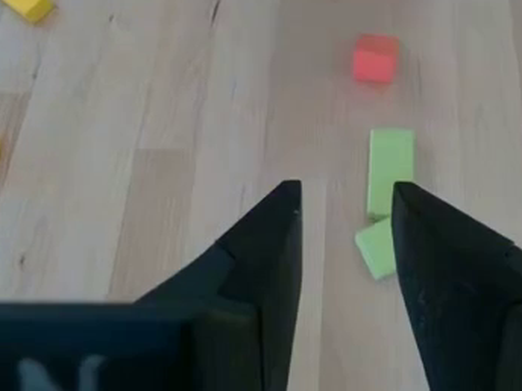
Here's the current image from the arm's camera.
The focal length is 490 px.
the red cube, width
Use millimetres. Tell me briefly.
Approximately 32 mm.
What's the depth to the red cube (millimetres)? Tell me briefly.
Roughly 359 mm.
